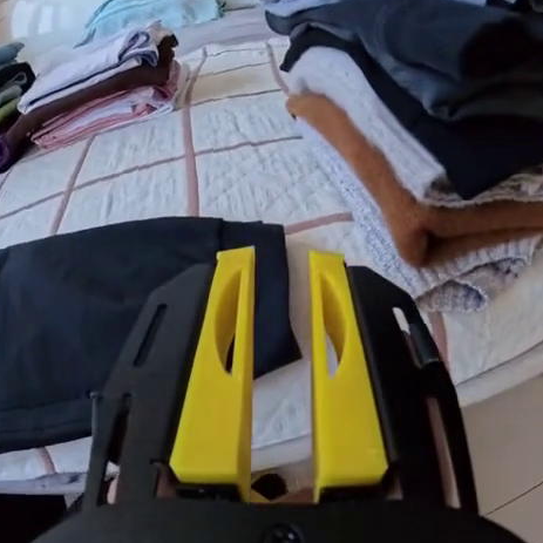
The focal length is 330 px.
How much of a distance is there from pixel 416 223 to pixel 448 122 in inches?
2.83

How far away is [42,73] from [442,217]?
0.791m

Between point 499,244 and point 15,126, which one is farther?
point 15,126

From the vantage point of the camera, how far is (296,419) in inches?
10.16

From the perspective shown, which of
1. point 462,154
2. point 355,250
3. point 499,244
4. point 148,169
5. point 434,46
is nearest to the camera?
point 434,46

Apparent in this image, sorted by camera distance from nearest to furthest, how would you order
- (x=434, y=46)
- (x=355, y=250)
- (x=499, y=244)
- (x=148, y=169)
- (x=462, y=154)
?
(x=434, y=46)
(x=462, y=154)
(x=499, y=244)
(x=355, y=250)
(x=148, y=169)

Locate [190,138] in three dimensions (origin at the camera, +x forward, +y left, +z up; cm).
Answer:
(49.8, 13.0, 21.2)

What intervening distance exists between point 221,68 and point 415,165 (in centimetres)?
74.0

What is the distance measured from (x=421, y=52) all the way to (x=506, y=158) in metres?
0.096

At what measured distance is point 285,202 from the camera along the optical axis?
0.360 metres

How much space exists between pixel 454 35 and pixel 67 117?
0.667 m

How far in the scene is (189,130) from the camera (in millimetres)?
518

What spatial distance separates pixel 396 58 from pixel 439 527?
21.7 centimetres

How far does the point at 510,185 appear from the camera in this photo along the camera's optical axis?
8.46 inches

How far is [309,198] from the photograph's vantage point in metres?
0.361

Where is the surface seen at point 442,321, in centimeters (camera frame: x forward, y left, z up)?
(25.9, -14.8, -4.2)

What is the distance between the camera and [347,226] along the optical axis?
32.2cm

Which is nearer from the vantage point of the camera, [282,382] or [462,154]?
[462,154]

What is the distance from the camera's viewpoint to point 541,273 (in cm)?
26.8

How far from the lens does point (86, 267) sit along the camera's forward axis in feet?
0.970

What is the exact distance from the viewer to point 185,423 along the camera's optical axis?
0.066 m

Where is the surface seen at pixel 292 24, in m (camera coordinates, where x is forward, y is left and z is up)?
(0.311, -0.020, 0.277)

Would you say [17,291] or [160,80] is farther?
[160,80]
